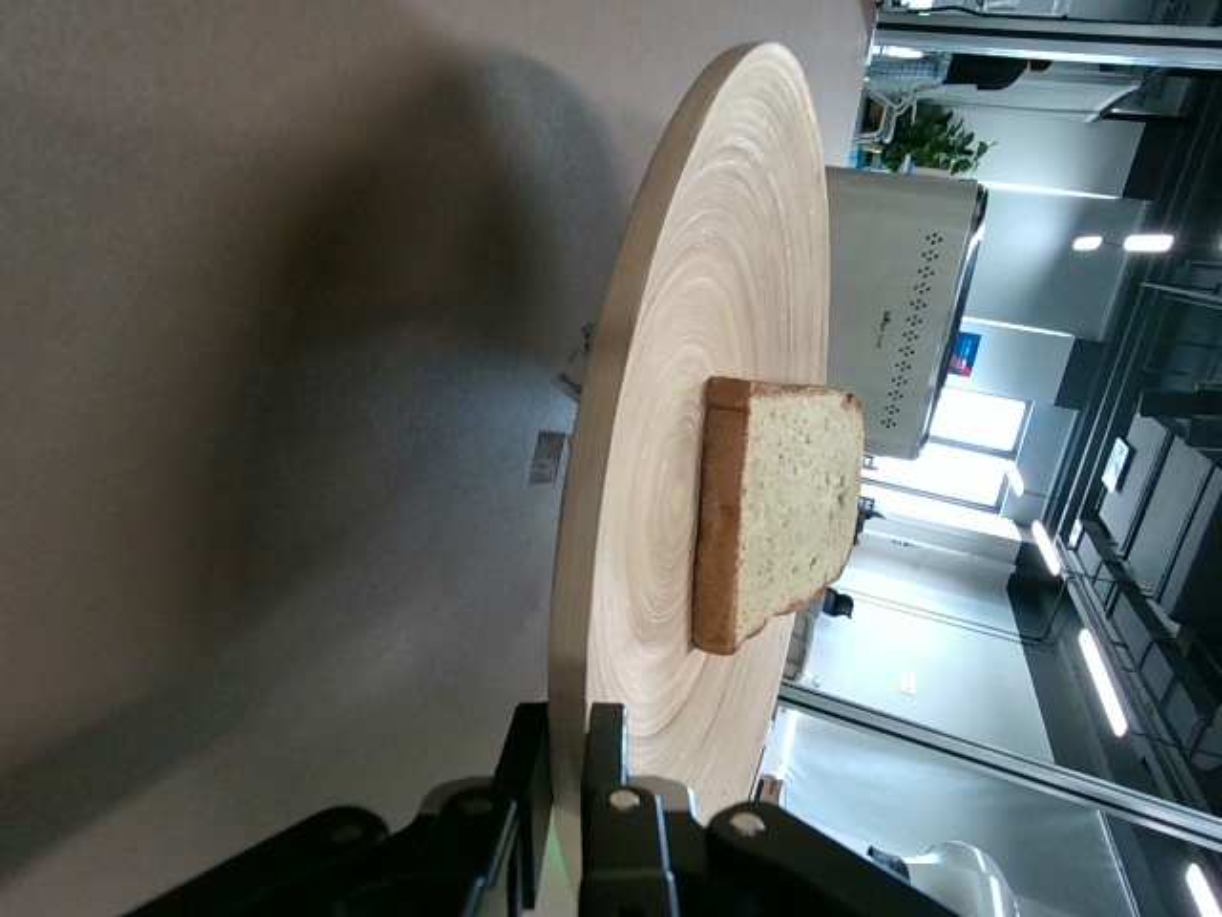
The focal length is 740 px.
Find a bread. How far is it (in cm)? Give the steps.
Location: (783, 444)
Edge pixels: (770, 619), (787, 387)
Size in pixels = sqrt((787 - 770)^2 + (619 - 387)^2) = 233 px
Real size: about 9.2 cm
Depth = focal length * real size / size in pixels = 740 * 9.2 / 233 = 29.2 cm
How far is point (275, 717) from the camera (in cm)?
19.3
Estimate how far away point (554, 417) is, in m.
0.323
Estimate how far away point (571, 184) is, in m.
0.287
